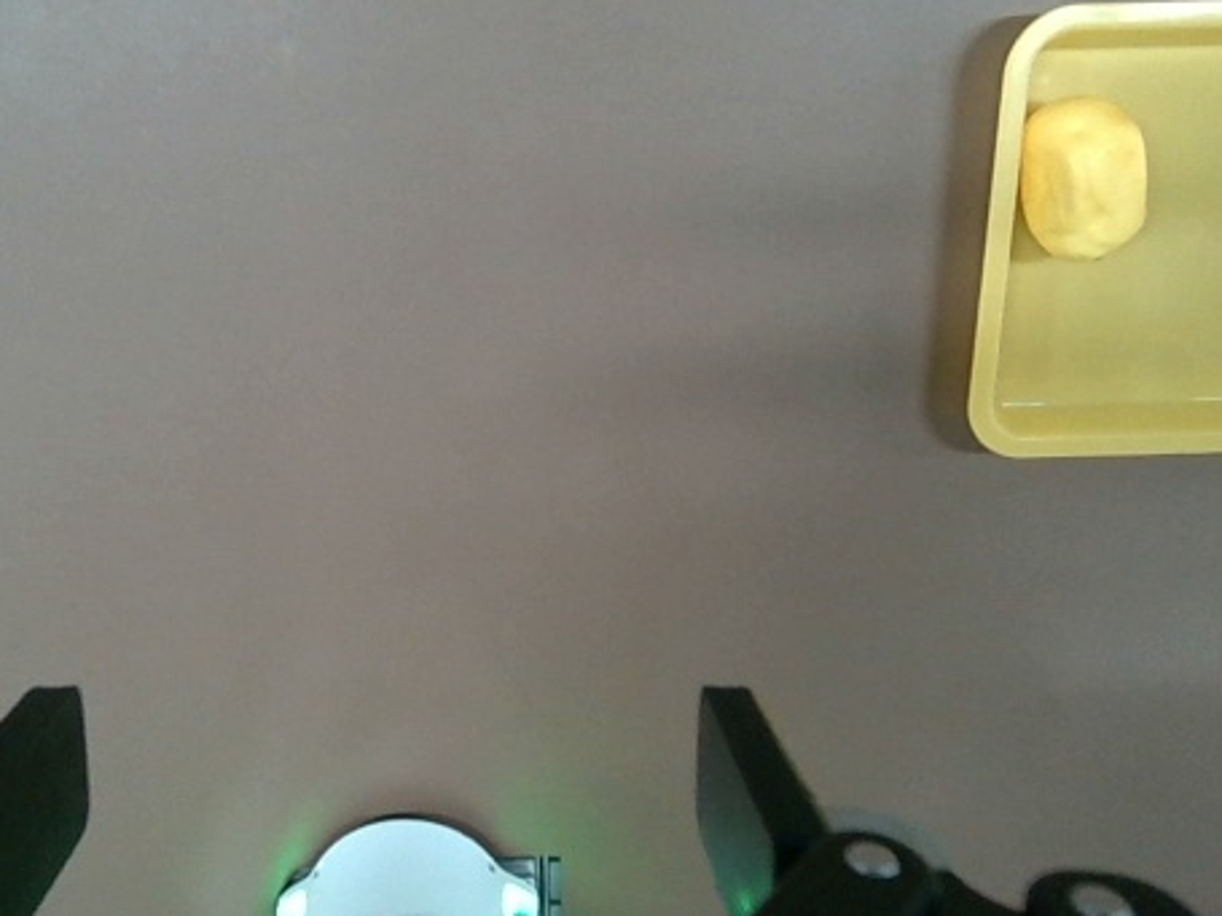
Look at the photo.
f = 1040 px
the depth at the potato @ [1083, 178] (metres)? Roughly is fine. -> 0.55
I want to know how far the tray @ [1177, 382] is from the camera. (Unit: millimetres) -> 624
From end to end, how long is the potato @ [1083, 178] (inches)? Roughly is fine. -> 3
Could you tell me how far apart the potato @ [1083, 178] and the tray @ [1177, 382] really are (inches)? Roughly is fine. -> 7
